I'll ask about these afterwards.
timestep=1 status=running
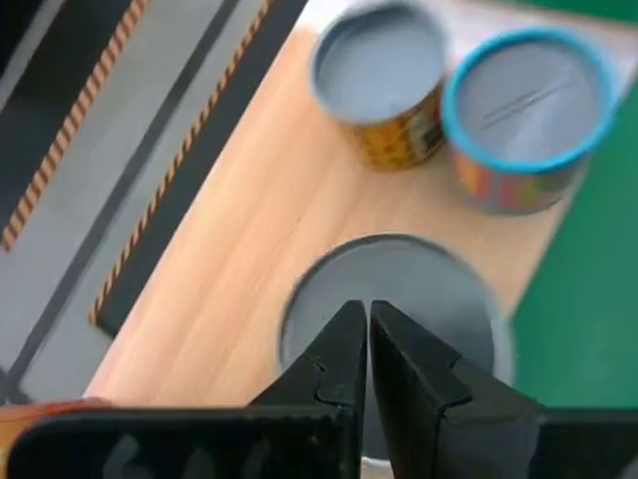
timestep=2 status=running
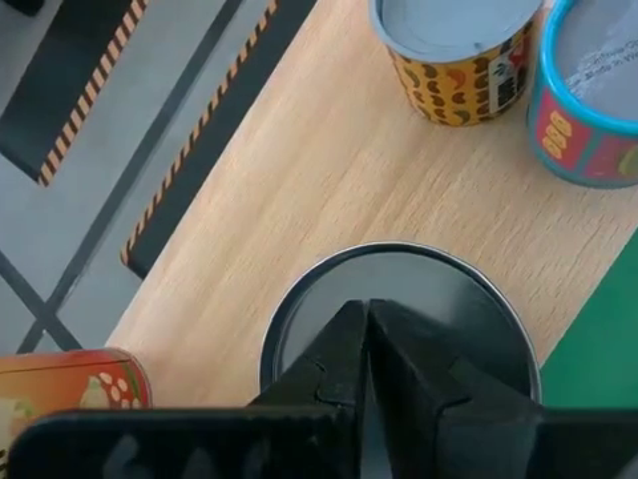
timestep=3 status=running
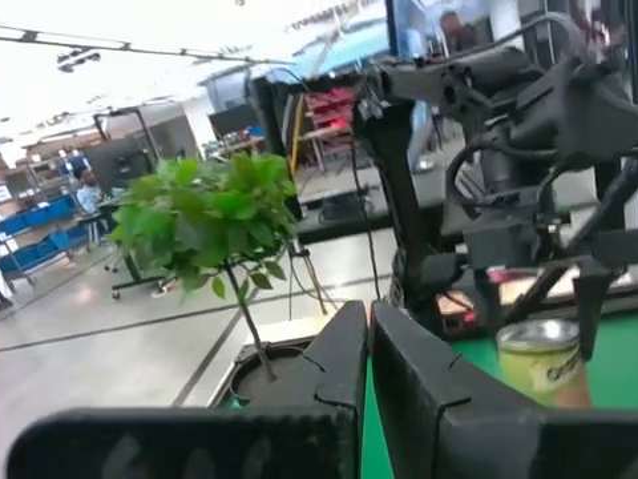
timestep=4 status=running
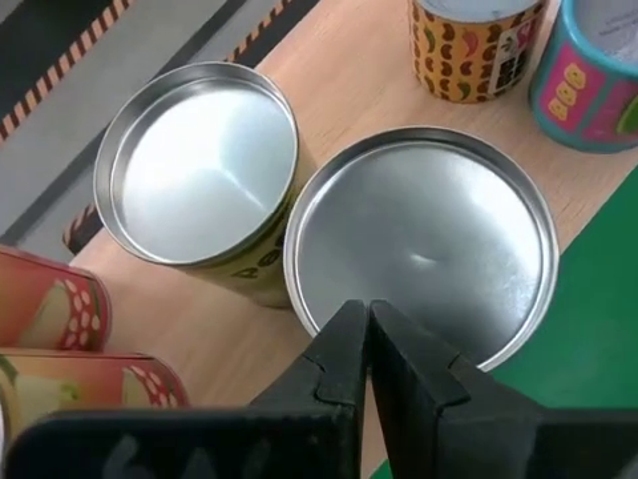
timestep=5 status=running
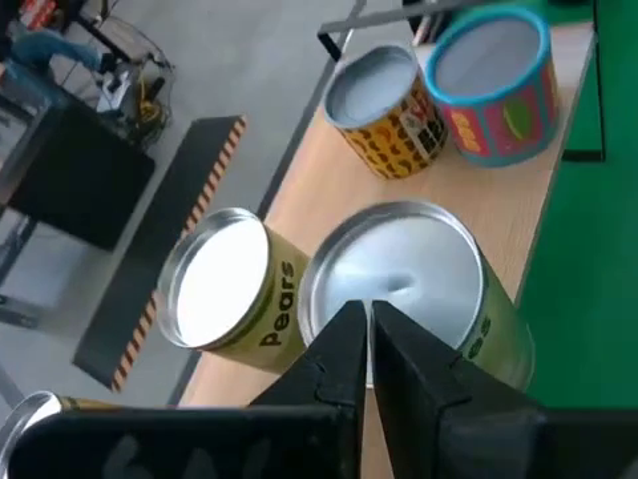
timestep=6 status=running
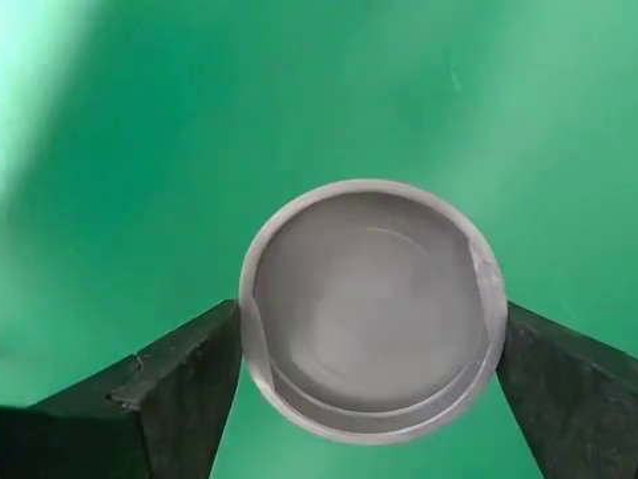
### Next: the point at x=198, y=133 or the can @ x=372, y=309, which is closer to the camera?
the can @ x=372, y=309

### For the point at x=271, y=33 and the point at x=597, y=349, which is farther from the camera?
the point at x=271, y=33

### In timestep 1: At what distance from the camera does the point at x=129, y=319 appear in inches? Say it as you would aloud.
eleven inches

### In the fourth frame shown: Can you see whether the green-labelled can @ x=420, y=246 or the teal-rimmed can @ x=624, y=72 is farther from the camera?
the teal-rimmed can

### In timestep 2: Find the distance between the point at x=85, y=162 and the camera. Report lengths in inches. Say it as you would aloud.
sixty-eight inches

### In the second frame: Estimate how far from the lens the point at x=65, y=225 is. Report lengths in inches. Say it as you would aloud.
sixty-seven inches

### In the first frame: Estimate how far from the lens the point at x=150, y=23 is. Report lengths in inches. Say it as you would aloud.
seventy inches

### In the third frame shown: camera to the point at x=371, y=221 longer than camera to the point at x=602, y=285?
yes

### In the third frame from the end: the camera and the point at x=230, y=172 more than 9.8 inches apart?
no

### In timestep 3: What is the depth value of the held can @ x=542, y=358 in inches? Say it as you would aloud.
thirteen inches

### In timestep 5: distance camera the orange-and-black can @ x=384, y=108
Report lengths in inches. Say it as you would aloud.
nine inches

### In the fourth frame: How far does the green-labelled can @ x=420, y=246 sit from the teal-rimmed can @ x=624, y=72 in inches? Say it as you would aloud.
four inches

